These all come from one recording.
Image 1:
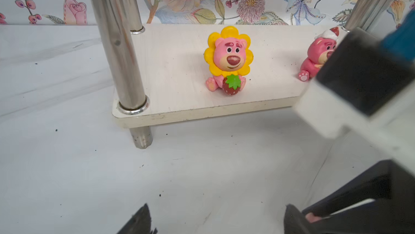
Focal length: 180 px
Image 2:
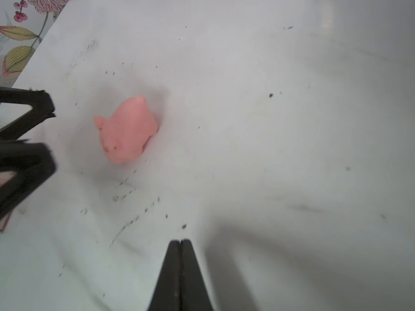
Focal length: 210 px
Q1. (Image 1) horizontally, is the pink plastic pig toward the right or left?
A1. right

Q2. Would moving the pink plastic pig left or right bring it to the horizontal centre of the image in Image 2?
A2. right

